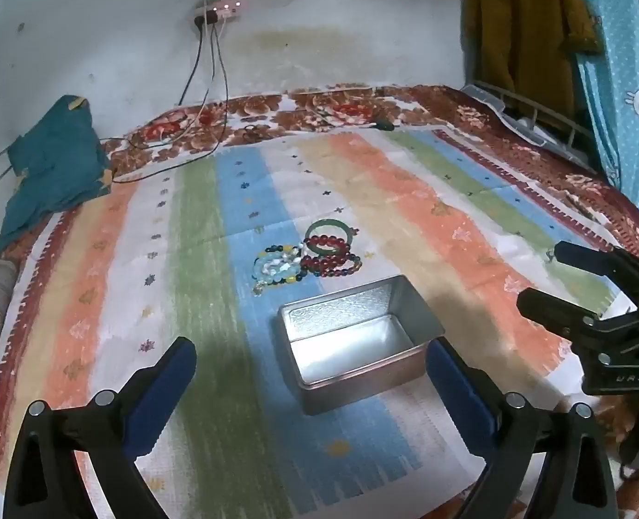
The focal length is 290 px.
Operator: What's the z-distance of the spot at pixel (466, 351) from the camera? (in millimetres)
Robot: 286 mm
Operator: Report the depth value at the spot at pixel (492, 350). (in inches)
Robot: 11.2 in
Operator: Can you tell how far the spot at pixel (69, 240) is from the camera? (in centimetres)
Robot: 45.1 cm
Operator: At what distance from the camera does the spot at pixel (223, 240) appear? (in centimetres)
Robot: 44.5 cm
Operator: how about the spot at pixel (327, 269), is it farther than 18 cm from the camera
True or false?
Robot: True
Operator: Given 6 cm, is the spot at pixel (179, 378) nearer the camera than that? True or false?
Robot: False
